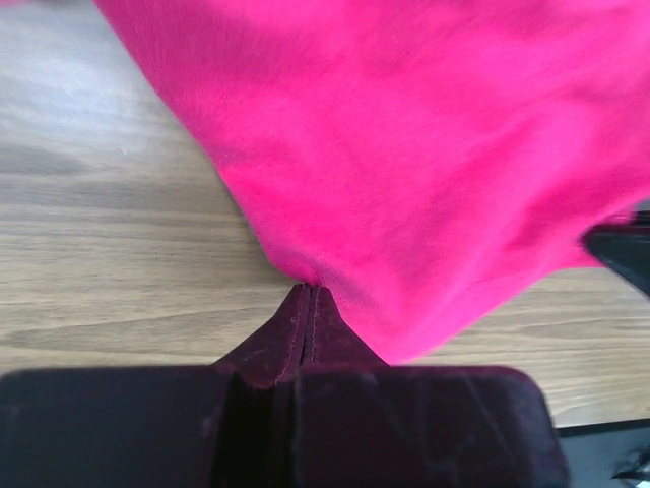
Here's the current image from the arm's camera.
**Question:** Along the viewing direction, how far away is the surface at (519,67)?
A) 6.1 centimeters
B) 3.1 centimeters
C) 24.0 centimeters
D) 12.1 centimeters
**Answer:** D) 12.1 centimeters

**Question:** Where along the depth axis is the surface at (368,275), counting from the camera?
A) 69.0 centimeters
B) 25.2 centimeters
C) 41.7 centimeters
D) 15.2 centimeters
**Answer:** D) 15.2 centimeters

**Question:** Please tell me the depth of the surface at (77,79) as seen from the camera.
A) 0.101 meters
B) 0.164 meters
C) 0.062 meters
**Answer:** A) 0.101 meters

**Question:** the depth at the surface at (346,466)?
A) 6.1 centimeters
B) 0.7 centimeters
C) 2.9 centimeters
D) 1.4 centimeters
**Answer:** C) 2.9 centimeters

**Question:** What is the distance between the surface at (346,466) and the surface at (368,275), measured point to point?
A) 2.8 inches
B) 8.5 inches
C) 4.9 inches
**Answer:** C) 4.9 inches

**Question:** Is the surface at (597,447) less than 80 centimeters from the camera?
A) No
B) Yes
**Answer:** B) Yes

